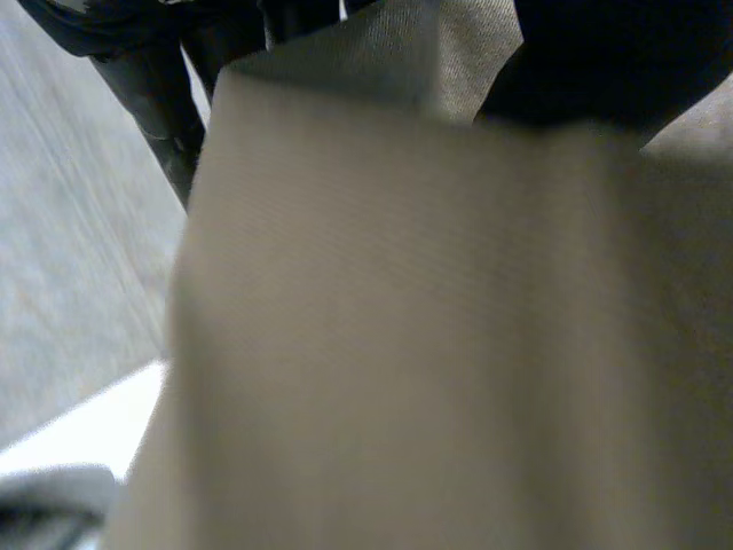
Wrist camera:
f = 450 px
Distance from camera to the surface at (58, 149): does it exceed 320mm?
Yes.
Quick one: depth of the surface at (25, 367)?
About 546mm from the camera.
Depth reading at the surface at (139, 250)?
617mm.
